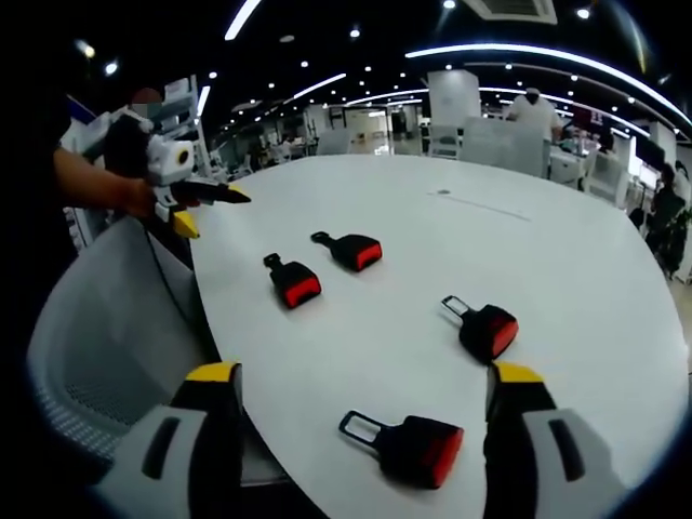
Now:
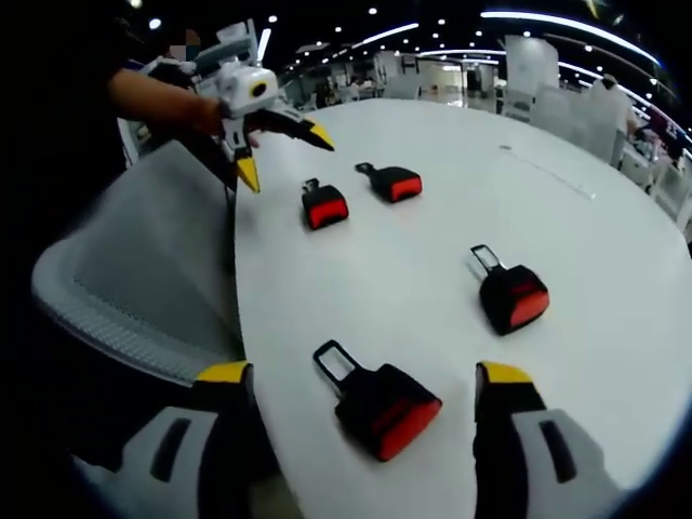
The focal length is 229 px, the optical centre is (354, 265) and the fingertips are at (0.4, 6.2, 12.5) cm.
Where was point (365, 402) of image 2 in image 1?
[405, 450]
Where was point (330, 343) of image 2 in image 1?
[350, 414]
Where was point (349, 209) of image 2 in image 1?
[321, 285]
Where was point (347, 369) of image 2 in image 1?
[373, 431]
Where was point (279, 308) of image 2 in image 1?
[284, 391]
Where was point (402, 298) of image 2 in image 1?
[395, 359]
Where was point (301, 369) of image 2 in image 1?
[329, 442]
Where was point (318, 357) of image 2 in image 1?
[344, 428]
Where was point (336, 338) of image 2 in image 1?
[354, 408]
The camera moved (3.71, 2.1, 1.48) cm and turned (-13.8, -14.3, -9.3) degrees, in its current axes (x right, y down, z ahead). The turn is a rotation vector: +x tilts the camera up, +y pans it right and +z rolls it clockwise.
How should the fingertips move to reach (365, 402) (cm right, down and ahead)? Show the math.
Same point in image 1: (405, 450)
Lens distortion: large, but it mostly cancels out here
Without the rotation = (405, 450) rotated by (13.8, 14.3, 9.3) degrees = (432, 391)
Parallax in x = 432 - 365 = 67 px
Pixels from centre = 432 - 354 = 78 px
Depth = (focal length * move right - pixels from centre * move ahead) / parallax = (229 * 3.71 - 78 * 1.48) / 67 = (849.59 - 115.44) / 67 = 734.15 / 67 = 11.0 cm
Right of the camera ~ 0.6 cm
Down from the camera ~ 7.6 cm
Offset = (right, down, depth) - fingertips = (0.6, 7.6, 11.0) - (0.4, 6.2, 12.5) = (0.2, 1.4, -1.5) cm
Between the fingers? maybe
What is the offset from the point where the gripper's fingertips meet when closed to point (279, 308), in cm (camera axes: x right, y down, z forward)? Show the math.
Same point in image 1: (284, 391)
Lens distortion: too large to triangulate
Depth by eye ~ 19.6 cm
Right of the camera ~ -6.7 cm
Down from the camera ~ 3.9 cm
Offset = (right, down, depth) - fingertips = (-6.7, 3.9, 19.6) - (0.4, 6.2, 12.5) = (-7.1, -2.3, 7.1) cm
Between the fingers? no
